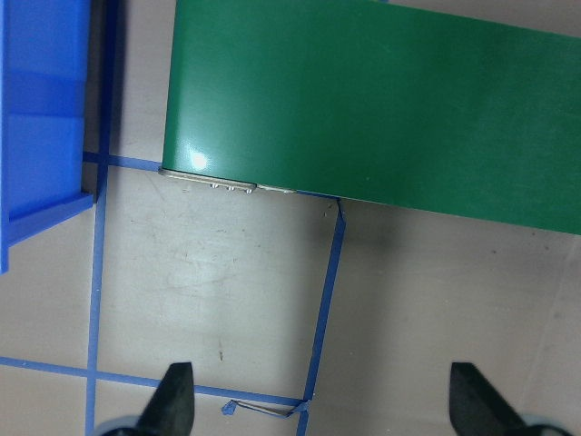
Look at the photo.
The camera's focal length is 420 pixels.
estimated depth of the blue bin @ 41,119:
325 mm.
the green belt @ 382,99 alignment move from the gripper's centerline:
57 mm to the right, 133 mm up.
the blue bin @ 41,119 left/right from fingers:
208 mm to the left.
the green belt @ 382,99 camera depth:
328 mm.
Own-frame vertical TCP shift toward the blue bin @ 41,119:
Up.
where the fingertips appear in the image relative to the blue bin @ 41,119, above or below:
Below.
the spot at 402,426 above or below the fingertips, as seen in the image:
Below.
